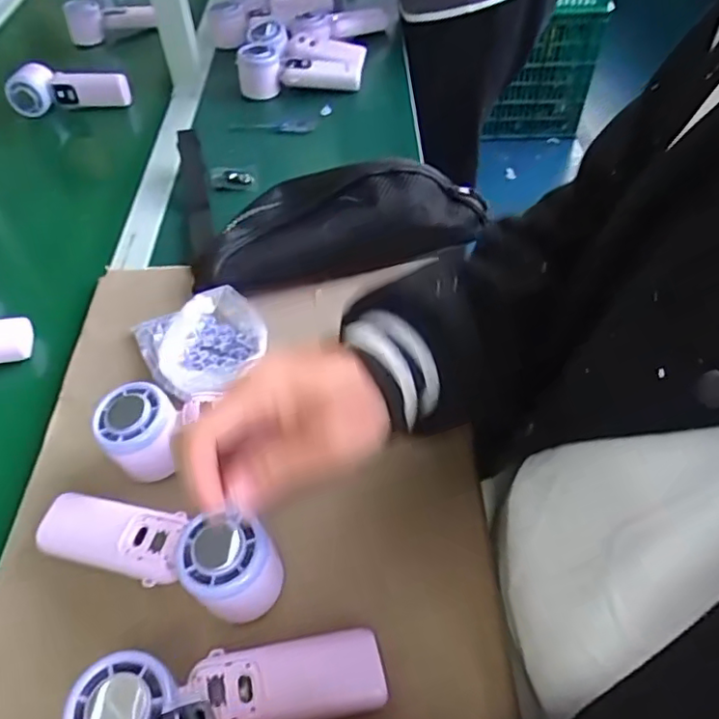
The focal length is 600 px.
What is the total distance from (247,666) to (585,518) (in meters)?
0.20

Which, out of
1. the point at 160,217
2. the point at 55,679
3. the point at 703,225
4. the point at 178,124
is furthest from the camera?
the point at 178,124

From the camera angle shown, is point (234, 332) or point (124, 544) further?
point (234, 332)

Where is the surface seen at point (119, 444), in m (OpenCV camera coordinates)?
(-0.166, 0.058, 0.399)

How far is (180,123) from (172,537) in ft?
2.28

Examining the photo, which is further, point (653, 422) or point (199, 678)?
point (199, 678)

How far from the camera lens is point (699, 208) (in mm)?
264

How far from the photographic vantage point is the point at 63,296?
49.65 inches

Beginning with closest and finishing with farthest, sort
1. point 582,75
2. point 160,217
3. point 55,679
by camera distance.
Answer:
point 55,679 < point 160,217 < point 582,75

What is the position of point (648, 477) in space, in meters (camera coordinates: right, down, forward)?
(0.127, 0.052, 0.274)

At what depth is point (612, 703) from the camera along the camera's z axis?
26.9 centimetres

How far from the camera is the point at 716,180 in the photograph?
25.9 cm

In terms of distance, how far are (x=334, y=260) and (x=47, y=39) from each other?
0.93 metres

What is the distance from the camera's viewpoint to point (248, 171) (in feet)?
2.36

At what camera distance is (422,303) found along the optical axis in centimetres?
36.6

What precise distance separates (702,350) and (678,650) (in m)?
0.11

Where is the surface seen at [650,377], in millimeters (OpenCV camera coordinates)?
(124, 8, 263)

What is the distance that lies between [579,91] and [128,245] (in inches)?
73.13

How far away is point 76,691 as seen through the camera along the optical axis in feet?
0.98

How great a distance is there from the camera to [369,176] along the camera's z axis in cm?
57.1

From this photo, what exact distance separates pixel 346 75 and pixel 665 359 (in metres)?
0.71

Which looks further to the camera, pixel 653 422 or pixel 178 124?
pixel 178 124

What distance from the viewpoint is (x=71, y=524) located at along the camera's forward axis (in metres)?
0.39
